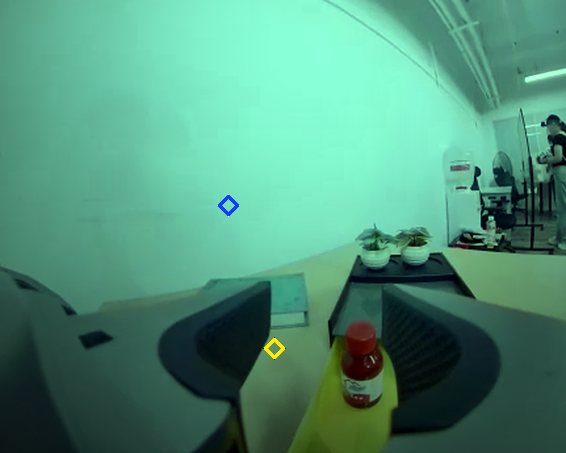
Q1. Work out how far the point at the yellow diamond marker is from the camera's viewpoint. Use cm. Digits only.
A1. 32.6

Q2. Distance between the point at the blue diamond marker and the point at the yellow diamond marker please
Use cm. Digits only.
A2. 45.7

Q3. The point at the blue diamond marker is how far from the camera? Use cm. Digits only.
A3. 65.5

